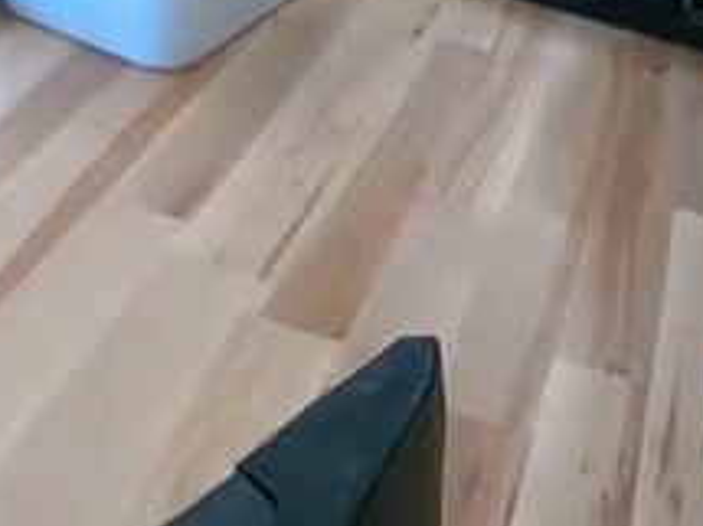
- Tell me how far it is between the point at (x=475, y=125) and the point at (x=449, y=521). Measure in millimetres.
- 273 mm
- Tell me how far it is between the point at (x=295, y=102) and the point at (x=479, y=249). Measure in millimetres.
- 149 mm
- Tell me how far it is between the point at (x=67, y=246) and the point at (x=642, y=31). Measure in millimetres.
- 430 mm
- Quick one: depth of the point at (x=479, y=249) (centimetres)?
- 51.2 cm
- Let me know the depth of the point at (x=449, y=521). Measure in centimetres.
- 39.1 cm
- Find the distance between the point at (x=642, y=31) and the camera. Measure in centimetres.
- 71.6 cm
